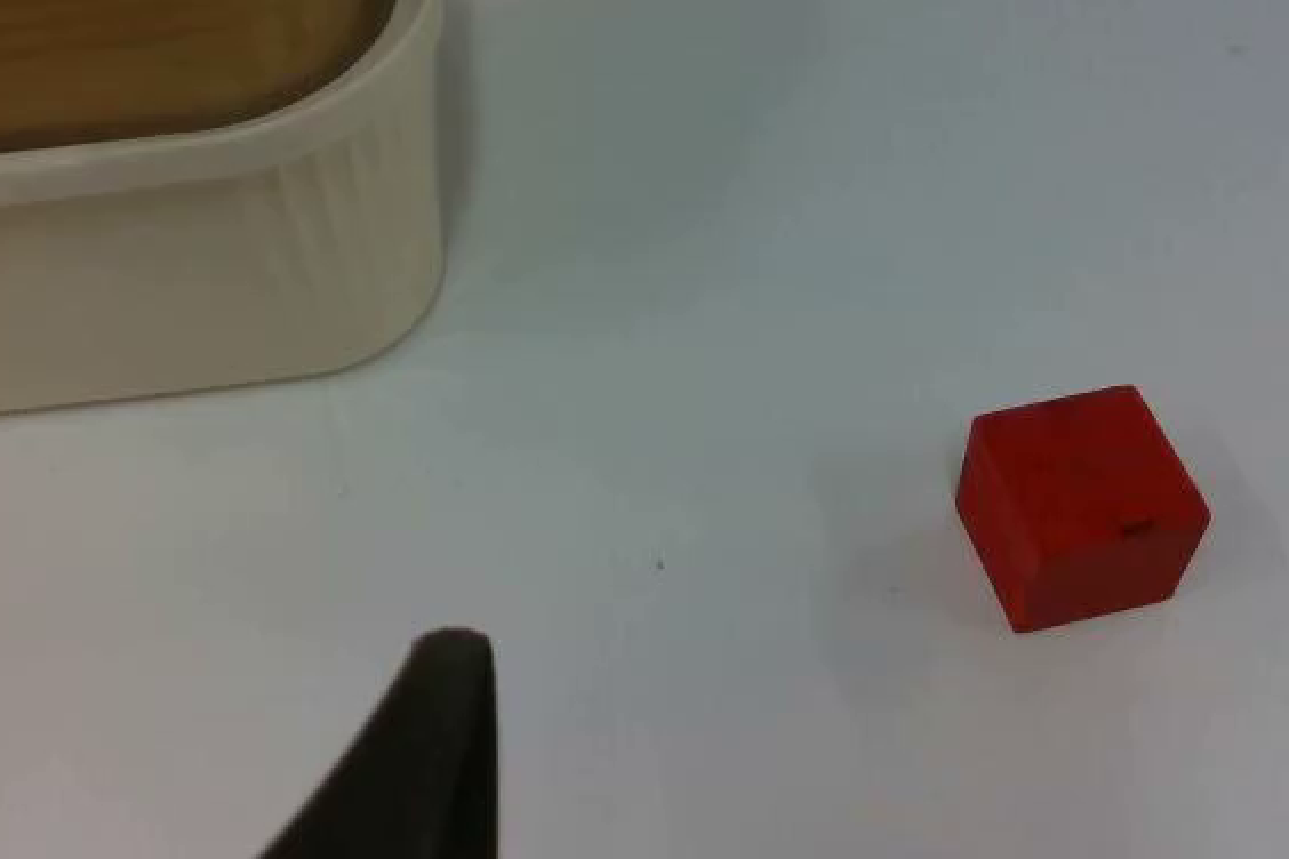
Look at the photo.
The span of the red block from edge to edge is 0.066 m.
The photo places the red block at a depth of 0.392 m.
